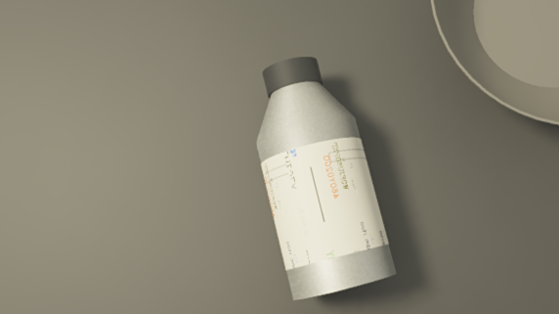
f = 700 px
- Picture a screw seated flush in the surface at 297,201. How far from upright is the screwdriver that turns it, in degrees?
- 27 deg
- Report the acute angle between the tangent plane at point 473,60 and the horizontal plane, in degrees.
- 50 deg
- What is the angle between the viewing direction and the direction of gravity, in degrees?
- 10 deg
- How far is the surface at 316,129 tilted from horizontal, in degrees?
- 11 deg
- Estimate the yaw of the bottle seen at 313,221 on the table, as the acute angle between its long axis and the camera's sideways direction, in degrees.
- 76 deg
